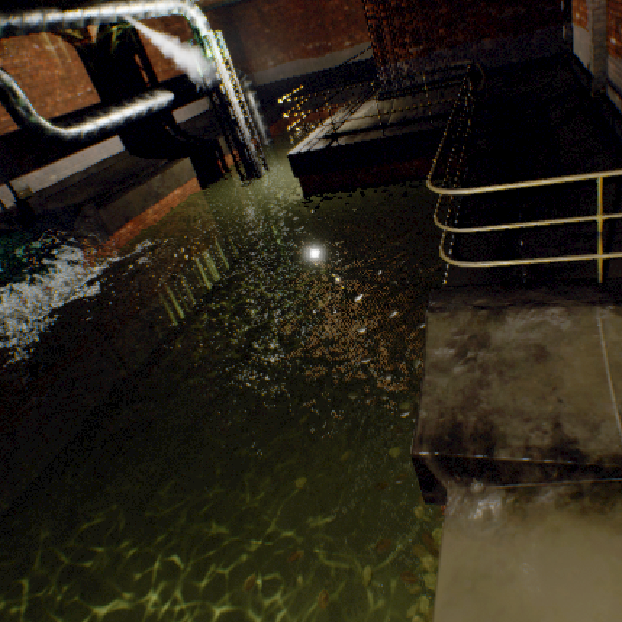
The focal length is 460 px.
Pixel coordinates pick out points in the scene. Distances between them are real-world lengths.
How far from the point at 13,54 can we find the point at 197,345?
962cm

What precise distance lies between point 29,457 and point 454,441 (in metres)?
10.8

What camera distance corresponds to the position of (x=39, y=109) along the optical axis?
539 inches

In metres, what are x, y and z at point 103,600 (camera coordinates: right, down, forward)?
(-3.70, 5.20, 9.59)

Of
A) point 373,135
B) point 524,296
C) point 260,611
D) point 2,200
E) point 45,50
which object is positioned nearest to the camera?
point 524,296

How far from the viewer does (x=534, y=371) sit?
12.1 ft

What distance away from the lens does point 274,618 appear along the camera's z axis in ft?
27.5

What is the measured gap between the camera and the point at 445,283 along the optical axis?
511 centimetres

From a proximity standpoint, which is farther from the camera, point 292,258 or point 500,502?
point 292,258

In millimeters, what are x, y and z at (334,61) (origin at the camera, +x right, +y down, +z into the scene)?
(1176, -12411, 21728)

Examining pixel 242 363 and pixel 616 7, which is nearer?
pixel 616 7

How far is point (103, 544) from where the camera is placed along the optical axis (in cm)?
1045

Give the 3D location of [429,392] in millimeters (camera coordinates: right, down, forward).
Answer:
(1024, 667, 3947)

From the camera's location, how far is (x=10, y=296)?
10999 mm

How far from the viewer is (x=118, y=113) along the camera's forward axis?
12.8m

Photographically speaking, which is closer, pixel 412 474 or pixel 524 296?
pixel 524 296

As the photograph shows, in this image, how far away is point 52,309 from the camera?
39.2 feet

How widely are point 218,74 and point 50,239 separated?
22.5 ft

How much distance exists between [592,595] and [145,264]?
1356 centimetres

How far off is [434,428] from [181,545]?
7954 millimetres

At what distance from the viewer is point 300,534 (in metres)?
9.23

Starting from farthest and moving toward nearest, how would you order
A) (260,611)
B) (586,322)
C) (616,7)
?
1. (260,611)
2. (616,7)
3. (586,322)

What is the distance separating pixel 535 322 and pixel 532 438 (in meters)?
1.03
